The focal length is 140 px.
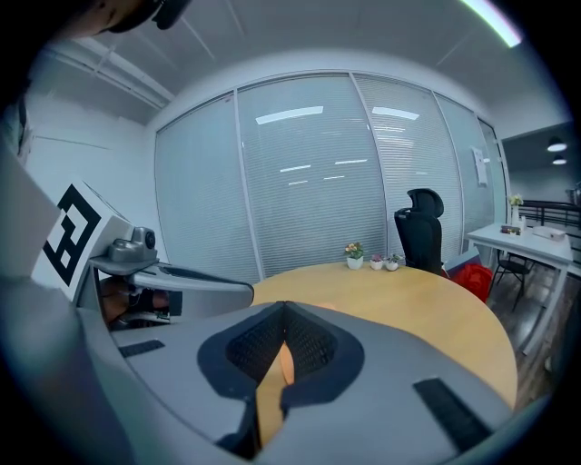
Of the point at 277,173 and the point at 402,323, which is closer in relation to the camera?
the point at 402,323

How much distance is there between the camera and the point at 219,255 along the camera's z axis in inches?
44.99

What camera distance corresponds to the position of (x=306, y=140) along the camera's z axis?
942 millimetres

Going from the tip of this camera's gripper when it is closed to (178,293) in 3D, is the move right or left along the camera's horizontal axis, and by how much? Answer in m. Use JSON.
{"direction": "left", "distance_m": 0.070}

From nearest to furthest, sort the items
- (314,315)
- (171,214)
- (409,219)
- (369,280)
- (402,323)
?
(314,315)
(402,323)
(369,280)
(409,219)
(171,214)

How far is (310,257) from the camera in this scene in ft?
3.531

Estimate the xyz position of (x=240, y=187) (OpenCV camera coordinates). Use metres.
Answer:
(-0.383, -0.373, 1.033)

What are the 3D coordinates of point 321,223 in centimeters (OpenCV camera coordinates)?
(26.0, -7.9, 103.3)

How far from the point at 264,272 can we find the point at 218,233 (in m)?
0.519

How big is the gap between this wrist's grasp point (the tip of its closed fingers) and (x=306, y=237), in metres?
0.965

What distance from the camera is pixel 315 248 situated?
106.3 cm

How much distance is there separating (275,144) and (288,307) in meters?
1.161

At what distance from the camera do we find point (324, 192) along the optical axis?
39.23 inches

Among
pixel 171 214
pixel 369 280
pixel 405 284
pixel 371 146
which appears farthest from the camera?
pixel 171 214

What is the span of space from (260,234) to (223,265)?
454 mm

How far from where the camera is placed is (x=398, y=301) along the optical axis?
1.220 feet

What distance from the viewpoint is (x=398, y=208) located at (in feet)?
3.052

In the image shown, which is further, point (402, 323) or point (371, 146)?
point (371, 146)

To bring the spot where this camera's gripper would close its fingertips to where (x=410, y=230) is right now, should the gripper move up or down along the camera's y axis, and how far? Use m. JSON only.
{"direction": "up", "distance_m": 0.079}

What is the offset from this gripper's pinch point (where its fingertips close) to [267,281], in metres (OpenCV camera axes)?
(-0.108, 0.208, 0.626)

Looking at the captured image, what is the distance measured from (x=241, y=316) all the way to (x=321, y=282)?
0.616 meters

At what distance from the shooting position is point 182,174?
41.55 inches

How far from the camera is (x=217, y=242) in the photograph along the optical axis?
44.24 inches

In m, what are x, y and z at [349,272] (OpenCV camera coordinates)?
(0.336, 0.205, 0.691)

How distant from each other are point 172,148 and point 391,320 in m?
2.001

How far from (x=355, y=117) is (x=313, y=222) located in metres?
0.962

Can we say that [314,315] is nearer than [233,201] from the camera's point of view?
Yes
